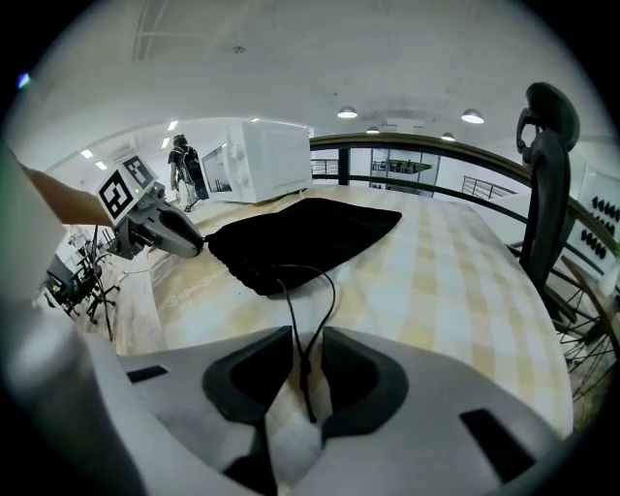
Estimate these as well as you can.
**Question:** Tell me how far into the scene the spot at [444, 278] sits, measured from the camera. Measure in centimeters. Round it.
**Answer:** About 14 centimeters.

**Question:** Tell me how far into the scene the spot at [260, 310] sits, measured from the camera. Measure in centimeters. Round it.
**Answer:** About 13 centimeters.

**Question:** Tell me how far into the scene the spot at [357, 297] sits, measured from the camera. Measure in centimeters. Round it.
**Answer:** About 13 centimeters.

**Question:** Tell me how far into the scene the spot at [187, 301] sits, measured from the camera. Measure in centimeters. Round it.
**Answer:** About 14 centimeters.

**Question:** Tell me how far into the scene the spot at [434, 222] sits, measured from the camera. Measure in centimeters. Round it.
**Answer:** About 28 centimeters.

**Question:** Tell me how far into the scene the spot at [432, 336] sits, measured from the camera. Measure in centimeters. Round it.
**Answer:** About 9 centimeters.

